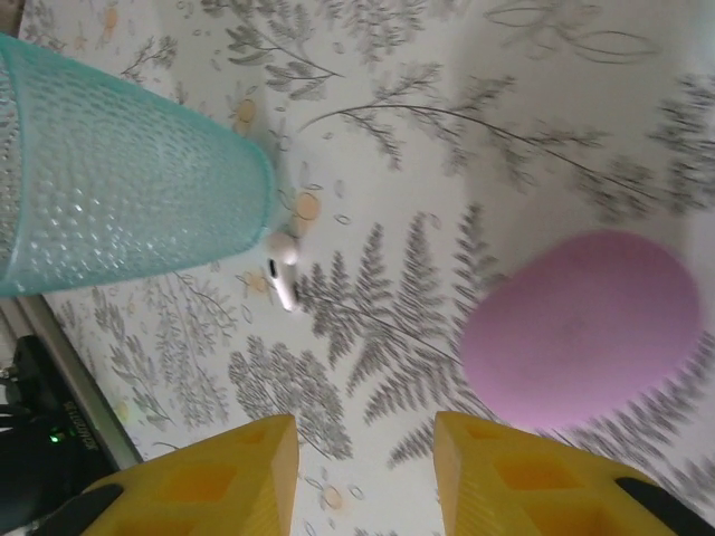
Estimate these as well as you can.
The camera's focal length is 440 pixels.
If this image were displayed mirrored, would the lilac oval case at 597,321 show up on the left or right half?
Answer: left
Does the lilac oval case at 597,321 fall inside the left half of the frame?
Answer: no
